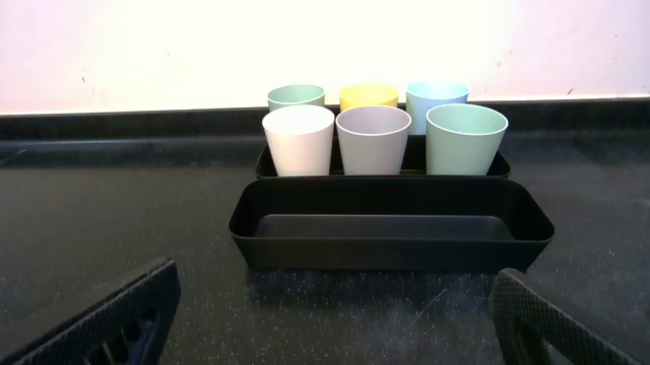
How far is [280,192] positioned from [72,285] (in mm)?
203

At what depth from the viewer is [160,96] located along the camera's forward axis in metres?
0.517

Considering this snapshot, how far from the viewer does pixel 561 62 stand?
0.457 m

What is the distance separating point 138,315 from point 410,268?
0.773 feet

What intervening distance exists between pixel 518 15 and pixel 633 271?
1.092 feet

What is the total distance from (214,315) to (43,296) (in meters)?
0.157

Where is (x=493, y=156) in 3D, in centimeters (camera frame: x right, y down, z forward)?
(17.5, -2.6, 32.9)

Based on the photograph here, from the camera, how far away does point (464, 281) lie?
0.906 ft

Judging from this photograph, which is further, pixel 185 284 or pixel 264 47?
pixel 264 47

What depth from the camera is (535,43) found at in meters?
0.446

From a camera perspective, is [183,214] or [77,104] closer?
[183,214]

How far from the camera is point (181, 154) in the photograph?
0.484 meters

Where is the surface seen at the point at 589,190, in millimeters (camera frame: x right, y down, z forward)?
(309, 8, 372)

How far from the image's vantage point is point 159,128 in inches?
20.40

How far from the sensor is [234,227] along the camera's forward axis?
0.289 meters

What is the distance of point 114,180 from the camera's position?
433mm

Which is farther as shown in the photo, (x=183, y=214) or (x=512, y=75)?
(x=512, y=75)

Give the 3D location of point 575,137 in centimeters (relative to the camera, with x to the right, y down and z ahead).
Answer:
(37.4, -6.7, 47.6)

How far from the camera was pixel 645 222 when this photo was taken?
0.325 meters

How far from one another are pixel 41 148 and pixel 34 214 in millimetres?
208

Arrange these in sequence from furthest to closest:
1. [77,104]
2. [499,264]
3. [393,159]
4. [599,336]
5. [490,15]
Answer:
[77,104], [490,15], [393,159], [499,264], [599,336]

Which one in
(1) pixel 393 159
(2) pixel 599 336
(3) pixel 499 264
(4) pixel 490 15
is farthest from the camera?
(4) pixel 490 15

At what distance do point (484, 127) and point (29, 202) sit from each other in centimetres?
54.3
